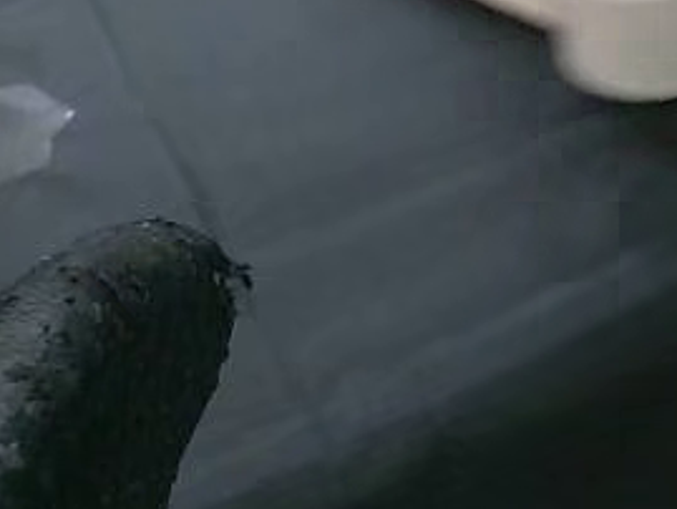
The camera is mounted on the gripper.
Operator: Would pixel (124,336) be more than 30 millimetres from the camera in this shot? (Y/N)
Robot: Y.
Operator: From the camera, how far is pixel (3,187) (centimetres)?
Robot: About 31.7 centimetres.
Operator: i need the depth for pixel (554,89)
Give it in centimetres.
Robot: About 29.8 centimetres.
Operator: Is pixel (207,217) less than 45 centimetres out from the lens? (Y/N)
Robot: Y.
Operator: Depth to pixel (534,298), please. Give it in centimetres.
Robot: About 24.0 centimetres.
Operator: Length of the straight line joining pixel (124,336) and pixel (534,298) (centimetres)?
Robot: About 17.0 centimetres.
